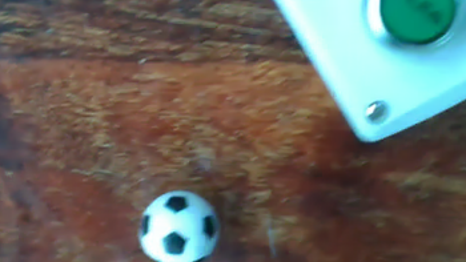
Prompt: Along the camera axes (x right, y down, z forward), how far is the soccer ball from the camera in each direction? Give signed values in cm.
Response: (-2.2, 4.8, 26.2)

